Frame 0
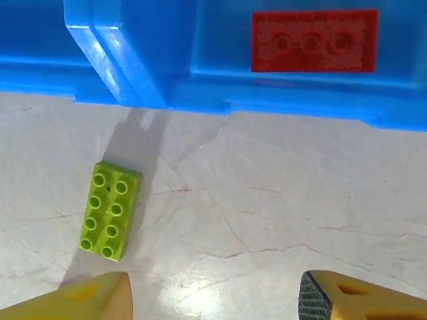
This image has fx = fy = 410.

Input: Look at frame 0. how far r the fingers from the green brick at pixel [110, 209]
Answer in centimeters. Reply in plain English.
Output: Distance from the fingertips to the green brick at pixel [110, 209]: 18.8 centimetres.
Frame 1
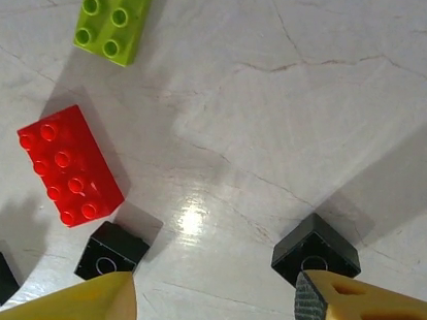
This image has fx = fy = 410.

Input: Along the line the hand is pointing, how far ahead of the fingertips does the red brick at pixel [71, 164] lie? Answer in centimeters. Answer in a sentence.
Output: To be level with the red brick at pixel [71, 164], the gripper must still advance 12.4 centimetres.
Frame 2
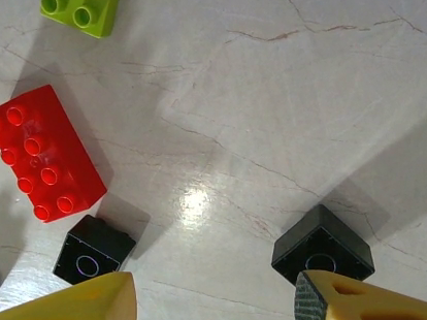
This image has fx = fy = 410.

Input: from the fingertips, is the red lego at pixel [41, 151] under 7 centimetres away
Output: no
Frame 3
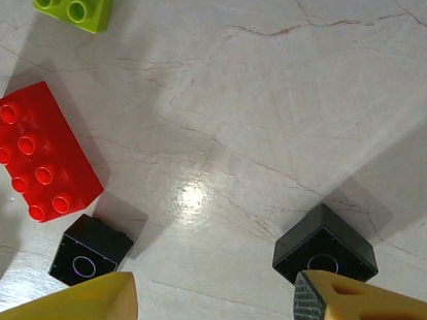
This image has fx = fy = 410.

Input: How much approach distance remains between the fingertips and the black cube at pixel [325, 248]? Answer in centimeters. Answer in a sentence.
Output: The approach depth from the fingertips to the black cube at pixel [325, 248] is about 6.5 centimetres.
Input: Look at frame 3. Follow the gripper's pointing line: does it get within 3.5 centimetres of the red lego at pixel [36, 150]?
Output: no
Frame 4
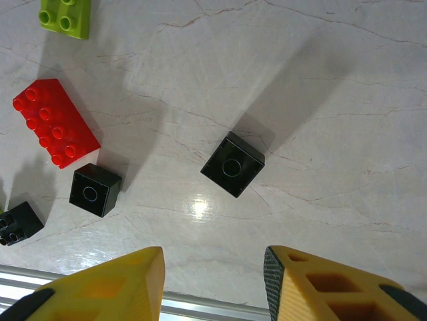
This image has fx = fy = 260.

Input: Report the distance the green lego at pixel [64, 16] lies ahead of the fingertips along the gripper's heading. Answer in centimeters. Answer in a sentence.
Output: The forward offset of the green lego at pixel [64, 16] from the gripper's fingertips along the gripper's axis is 13.1 centimetres.
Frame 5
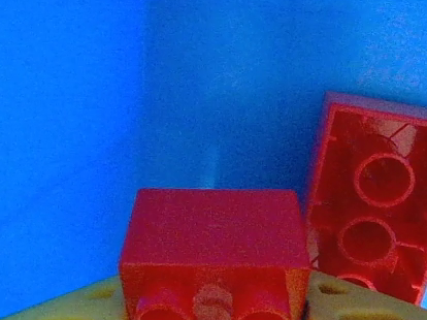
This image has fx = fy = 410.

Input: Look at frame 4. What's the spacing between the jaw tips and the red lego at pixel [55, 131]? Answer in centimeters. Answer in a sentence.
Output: The red lego at pixel [55, 131] lies roughly 16.7 centimetres from the fingertips.
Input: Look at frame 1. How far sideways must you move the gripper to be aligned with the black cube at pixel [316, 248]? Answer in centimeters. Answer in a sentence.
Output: Taken left-right from the claw, the black cube at pixel [316, 248] is located 5.1 centimetres to the right.
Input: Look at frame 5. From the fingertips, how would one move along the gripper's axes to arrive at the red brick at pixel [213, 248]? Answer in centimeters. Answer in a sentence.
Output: Seen from the gripper's frame, the fingertips reach the red brick at pixel [213, 248] by moving 0.1 centimetres to the left, 2.6 centimetres up and 1.5 centimetres back.
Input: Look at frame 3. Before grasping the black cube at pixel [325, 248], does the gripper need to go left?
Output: no
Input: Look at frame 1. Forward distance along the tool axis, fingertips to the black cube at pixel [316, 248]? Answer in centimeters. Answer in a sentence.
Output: The forward distance from the fingertips along the approach axis to the black cube at pixel [316, 248] is 8.7 centimetres.
